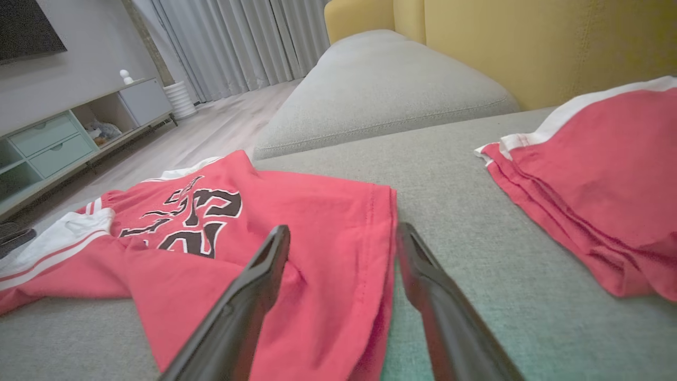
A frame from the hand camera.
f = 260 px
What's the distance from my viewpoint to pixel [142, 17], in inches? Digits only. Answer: 99.9
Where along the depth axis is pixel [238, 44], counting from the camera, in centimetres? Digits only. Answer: 310.0
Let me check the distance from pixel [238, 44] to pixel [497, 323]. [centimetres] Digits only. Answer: 384.7
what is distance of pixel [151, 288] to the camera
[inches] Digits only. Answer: 6.6
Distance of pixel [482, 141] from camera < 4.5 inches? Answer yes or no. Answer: No.
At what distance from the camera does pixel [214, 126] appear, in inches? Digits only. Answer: 88.7
